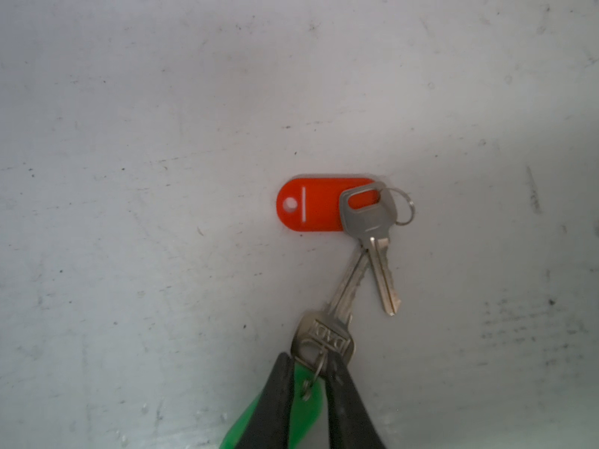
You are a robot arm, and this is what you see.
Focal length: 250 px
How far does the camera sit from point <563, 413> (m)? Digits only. 0.101
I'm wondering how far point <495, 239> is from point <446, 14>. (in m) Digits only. 0.110
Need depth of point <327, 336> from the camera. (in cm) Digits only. 10.5
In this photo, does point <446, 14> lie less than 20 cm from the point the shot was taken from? yes
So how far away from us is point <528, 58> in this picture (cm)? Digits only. 12.2
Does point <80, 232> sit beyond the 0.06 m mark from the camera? yes
